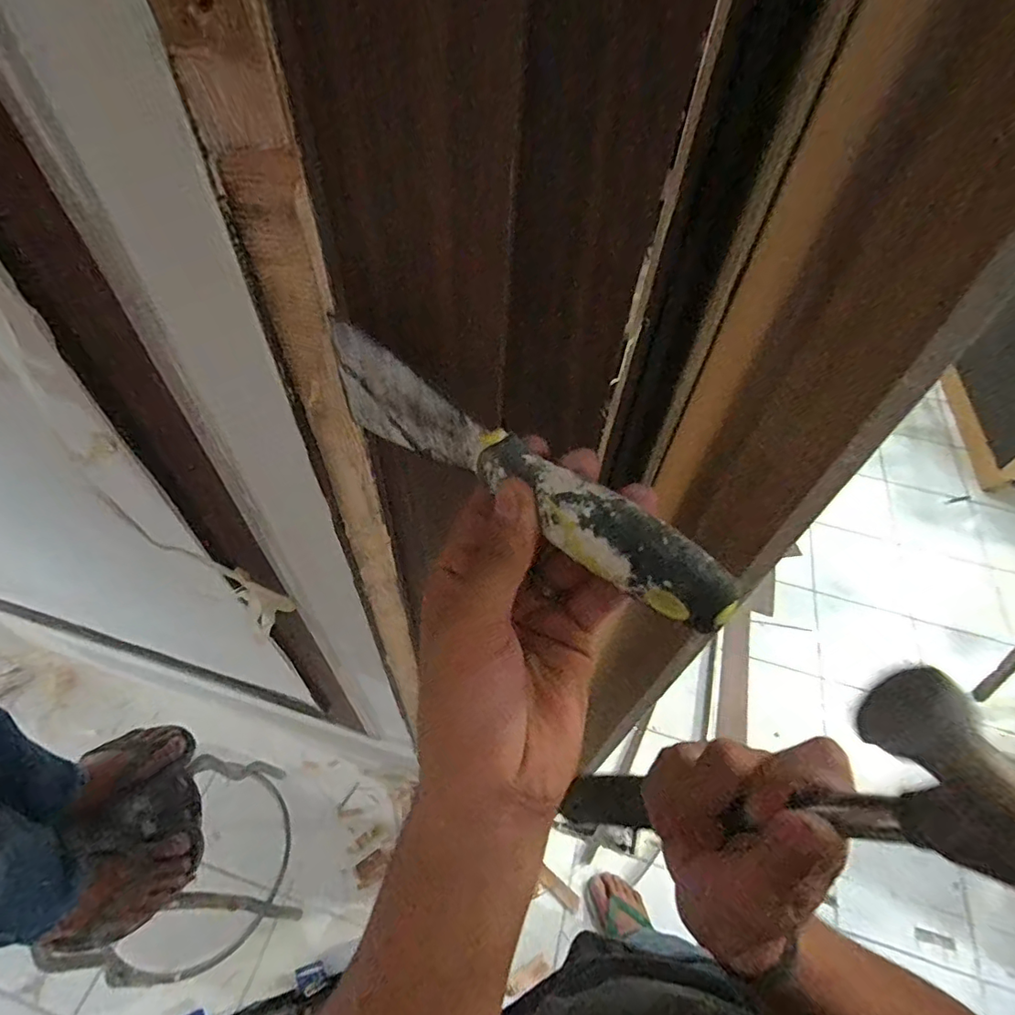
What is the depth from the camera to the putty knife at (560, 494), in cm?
20.4
